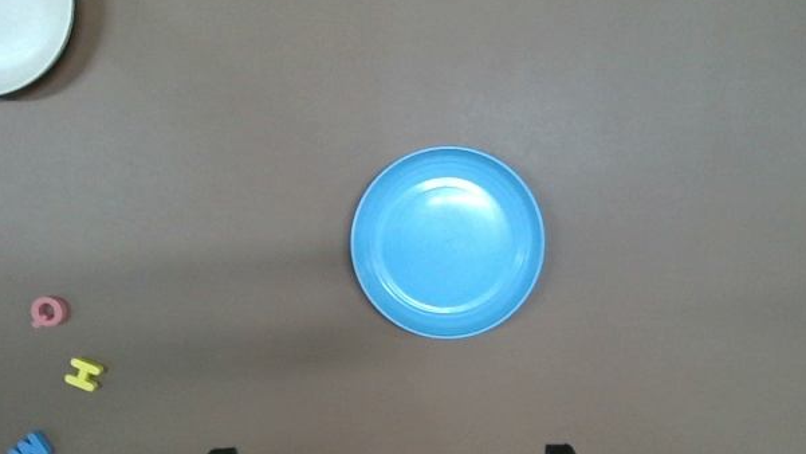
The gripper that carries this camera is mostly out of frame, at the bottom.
[INFO] L/R of the blue plate near x=447, y=231 w.r.t. gripper: Right
[INFO] end effector to the blue plate near x=447, y=231 axial: 0.393 metres
[INFO] Camera frame vertical offset sign from the gripper's centerline for the blue plate near x=447, y=231: Up
